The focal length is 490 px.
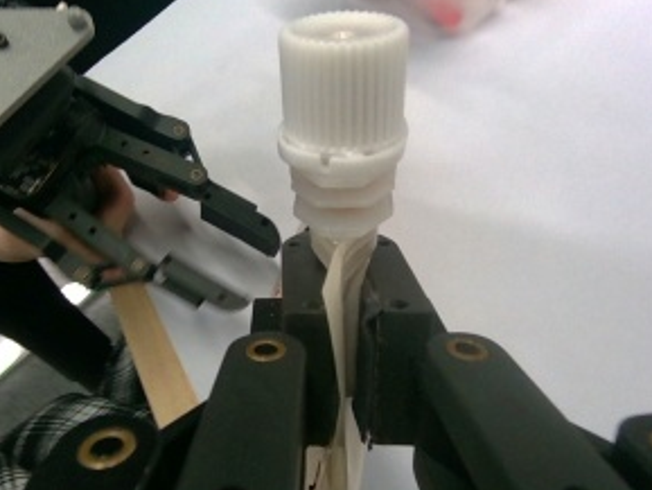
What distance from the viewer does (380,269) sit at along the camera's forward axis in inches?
3.63

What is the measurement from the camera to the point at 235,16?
390mm

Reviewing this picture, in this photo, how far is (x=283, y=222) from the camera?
10.20 inches

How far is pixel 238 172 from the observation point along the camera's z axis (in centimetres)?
29.2

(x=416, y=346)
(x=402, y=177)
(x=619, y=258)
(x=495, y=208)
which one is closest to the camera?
(x=416, y=346)

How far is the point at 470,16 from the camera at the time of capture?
262mm

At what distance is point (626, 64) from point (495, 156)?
0.226ft

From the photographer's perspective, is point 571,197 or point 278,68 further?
point 278,68

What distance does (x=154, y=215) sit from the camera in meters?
0.305

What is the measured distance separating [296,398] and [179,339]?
0.664 ft

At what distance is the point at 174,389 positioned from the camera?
0.234 meters

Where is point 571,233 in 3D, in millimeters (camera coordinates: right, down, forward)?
(95, -4, 196)

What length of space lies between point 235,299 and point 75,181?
0.092 metres

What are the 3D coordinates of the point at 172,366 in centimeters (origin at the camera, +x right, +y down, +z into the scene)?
(-7.7, 6.1, 24.1)

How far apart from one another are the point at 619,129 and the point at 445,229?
8.0cm

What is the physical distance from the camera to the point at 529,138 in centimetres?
22.5

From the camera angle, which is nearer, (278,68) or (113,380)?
(278,68)

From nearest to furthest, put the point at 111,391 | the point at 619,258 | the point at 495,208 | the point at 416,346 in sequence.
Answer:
the point at 416,346 < the point at 619,258 < the point at 495,208 < the point at 111,391

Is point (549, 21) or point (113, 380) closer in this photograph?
point (549, 21)

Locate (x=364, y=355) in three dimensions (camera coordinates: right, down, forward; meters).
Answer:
(0.006, 0.019, 0.083)

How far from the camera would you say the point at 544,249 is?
19.7cm

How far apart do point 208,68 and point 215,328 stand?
0.217 meters

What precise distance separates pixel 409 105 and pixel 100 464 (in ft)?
0.802
